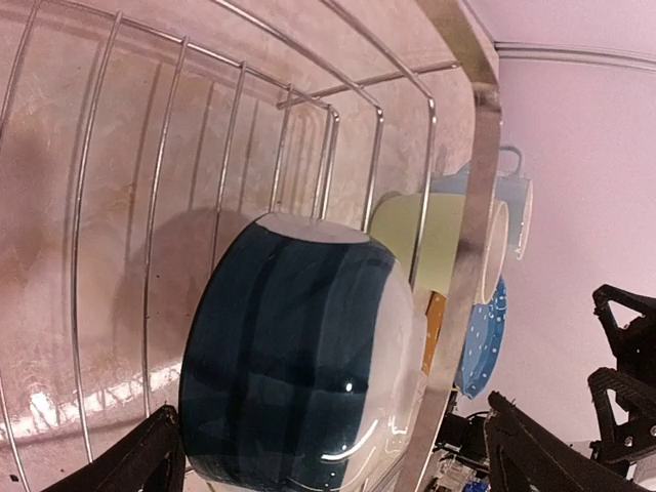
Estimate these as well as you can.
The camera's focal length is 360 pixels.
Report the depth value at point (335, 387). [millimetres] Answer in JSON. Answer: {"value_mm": 74}
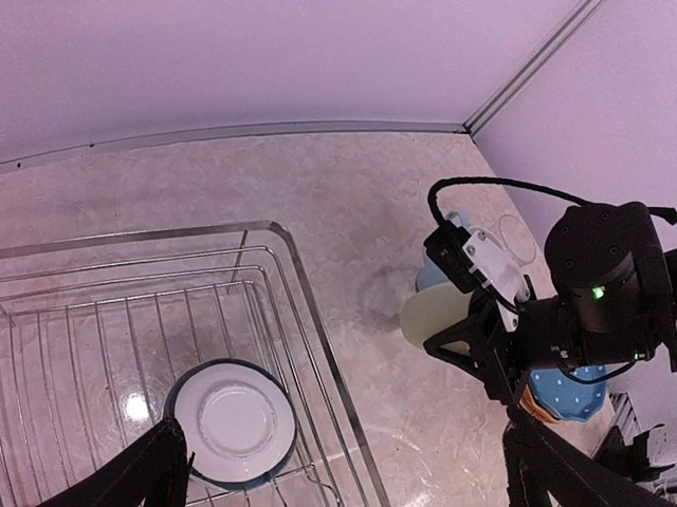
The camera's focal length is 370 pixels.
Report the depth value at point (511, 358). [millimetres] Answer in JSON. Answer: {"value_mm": 256}
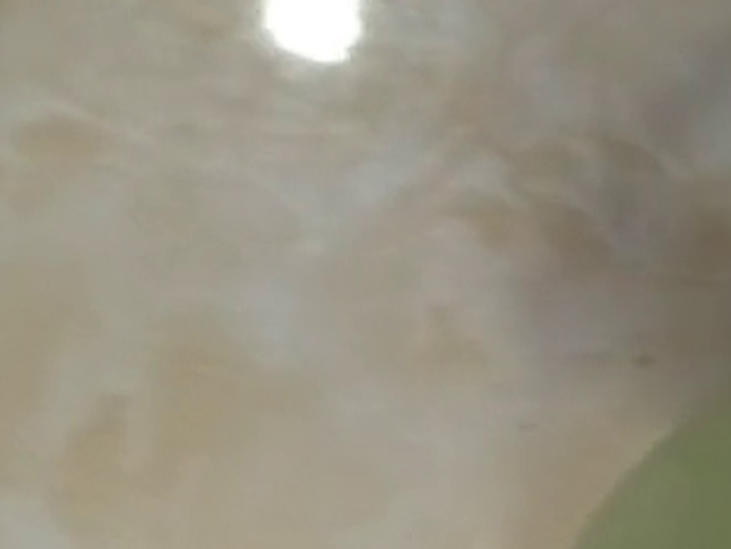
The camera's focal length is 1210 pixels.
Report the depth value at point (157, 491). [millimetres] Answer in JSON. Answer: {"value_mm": 181}
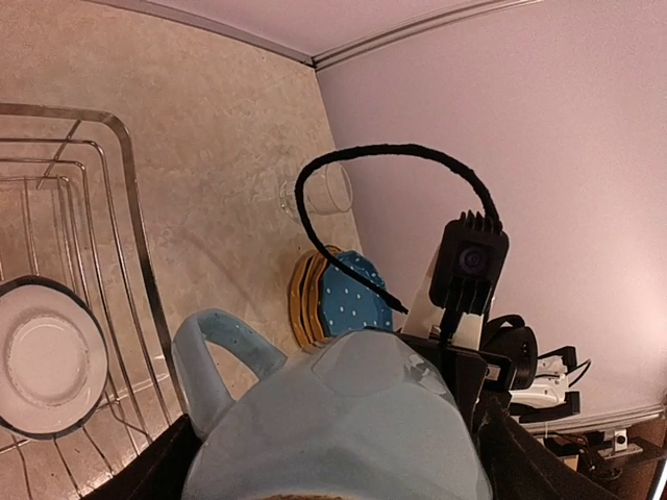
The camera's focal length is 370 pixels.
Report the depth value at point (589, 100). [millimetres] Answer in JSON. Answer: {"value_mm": 588}
